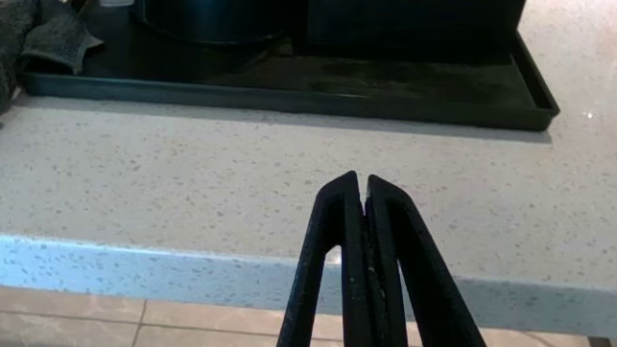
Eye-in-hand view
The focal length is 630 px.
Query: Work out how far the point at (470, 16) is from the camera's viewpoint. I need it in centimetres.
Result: About 48.4 centimetres.
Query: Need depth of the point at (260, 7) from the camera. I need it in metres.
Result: About 0.473 metres.
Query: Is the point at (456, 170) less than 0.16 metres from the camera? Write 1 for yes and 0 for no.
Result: 0
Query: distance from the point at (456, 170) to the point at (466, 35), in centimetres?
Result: About 14.8 centimetres.
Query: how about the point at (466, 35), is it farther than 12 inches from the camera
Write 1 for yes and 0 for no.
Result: 1
